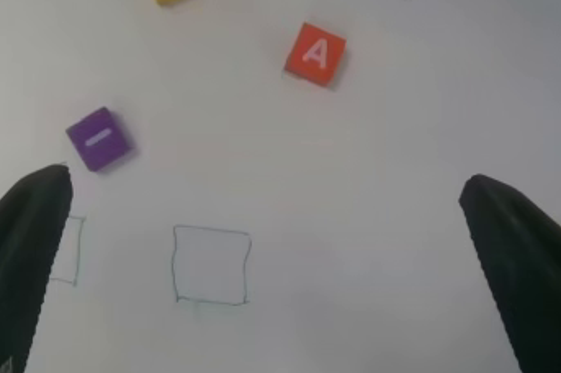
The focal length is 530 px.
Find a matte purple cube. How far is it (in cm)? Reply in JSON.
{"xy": [95, 133], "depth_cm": 33.0}
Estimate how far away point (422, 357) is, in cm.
35.0
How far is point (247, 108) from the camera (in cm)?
34.9
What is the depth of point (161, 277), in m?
0.346
